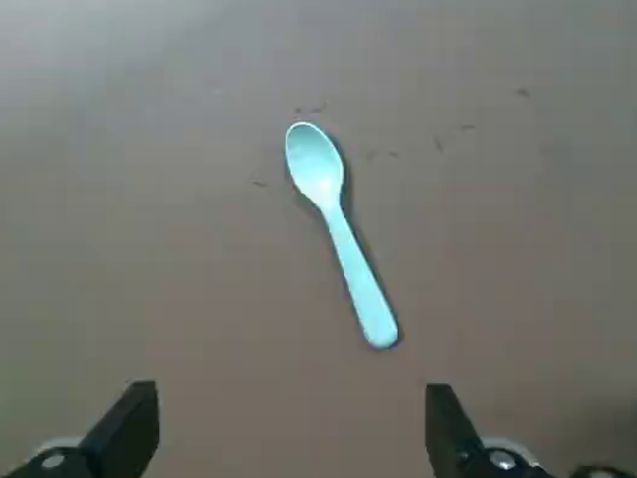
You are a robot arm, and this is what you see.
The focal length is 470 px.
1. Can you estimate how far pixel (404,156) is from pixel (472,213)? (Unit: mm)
54 mm
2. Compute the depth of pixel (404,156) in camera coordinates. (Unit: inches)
11.1 in
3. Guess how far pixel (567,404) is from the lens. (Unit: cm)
29.8 cm
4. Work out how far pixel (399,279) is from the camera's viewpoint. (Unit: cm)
30.2 cm
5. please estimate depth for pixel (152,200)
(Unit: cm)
32.4 cm
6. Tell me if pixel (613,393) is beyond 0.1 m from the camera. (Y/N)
Y
